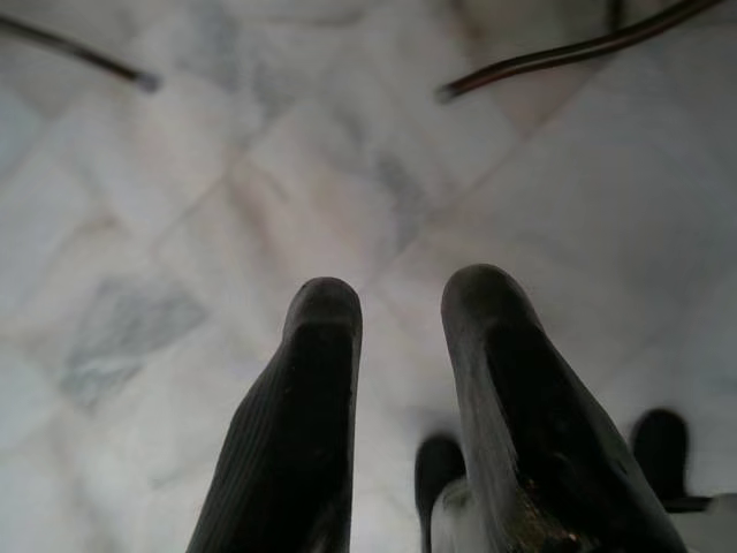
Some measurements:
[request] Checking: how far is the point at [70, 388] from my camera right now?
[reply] 0.725 m
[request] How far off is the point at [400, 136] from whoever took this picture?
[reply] 0.719 m
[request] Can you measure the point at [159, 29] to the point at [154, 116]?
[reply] 0.156 m
